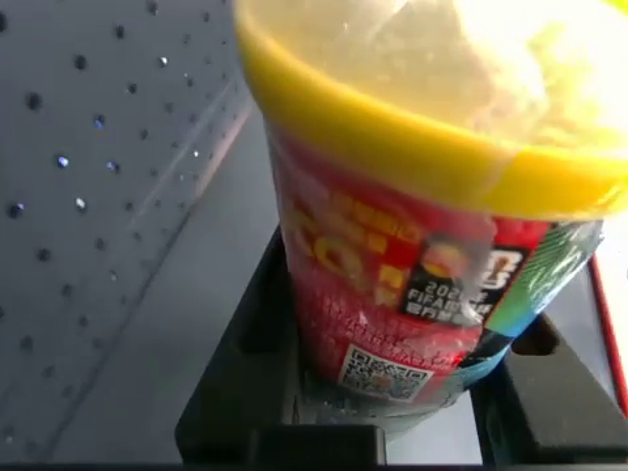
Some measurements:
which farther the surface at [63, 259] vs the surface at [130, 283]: The surface at [130, 283].
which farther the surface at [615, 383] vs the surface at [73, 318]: The surface at [615, 383].
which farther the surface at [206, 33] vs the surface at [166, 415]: The surface at [206, 33].
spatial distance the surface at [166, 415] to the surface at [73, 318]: 64 millimeters.
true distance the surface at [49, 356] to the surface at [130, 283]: 56 millimeters.
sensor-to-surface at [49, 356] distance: 183 millimeters.
